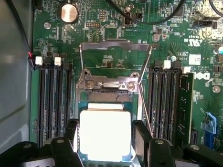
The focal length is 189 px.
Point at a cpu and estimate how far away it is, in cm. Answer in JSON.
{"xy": [105, 136], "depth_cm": 14.5}
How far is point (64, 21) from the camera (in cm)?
21.0
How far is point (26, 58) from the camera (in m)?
0.206
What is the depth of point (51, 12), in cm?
21.4
